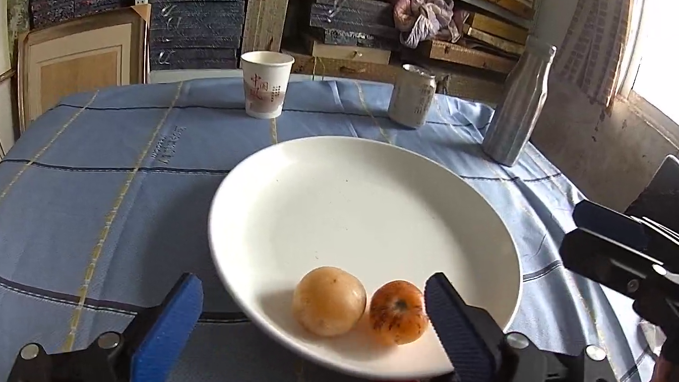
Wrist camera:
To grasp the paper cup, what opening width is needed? 2.3 inches
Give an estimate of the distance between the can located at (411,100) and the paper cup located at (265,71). 8.7 inches
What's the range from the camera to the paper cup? 14.7 inches
